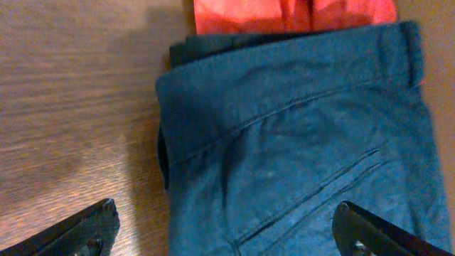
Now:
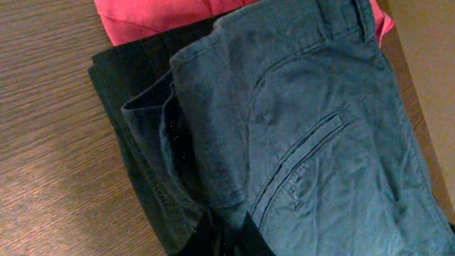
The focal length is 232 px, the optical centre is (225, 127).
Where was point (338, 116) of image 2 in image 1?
[378, 153]
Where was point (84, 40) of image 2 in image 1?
[170, 18]
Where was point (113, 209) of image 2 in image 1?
[156, 195]
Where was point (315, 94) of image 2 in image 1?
[363, 124]
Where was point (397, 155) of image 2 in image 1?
[426, 203]
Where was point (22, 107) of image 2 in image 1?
[98, 62]
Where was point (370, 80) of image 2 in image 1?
[410, 123]
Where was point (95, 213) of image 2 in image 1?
[138, 195]
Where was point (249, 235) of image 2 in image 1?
on the gripper
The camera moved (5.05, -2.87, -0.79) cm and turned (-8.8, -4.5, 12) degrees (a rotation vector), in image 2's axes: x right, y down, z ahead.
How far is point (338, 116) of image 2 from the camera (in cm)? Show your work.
Match in image 1: (378, 153)
Lens distortion: small
Corrected for the turn = (378, 153) rotated by (8.8, 4.5, -12) degrees = (405, 82)
Parallax in x = 405 - 338 = 67 px
Pixels from centre = 405 - 225 = 180 px
Depth = (focal length · move right - pixels from centre · move ahead) / parallax = (232 · 5.05 - 180 · (-0.79)) / 67 = (1171.6 - (-142.2)) / 67 = 1313.8 / 67 = 19.6 cm
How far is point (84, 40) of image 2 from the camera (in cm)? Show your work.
Match in image 1: (170, 18)
Lens distortion: small
Corrected for the turn = (170, 18) rotated by (8.8, 4.5, -12) degrees = (158, -13)
Parallax in x = 158 - 84 = 74 px
Pixels from centre = 158 - 225 = -67 px
Depth = (focal length · move right - pixels from centre · move ahead) / parallax = (232 · 5.05 - (-67) · (-0.79)) / 74 = (1171.6 - 52.93) / 74 = 1118.67 / 74 = 15.1 cm
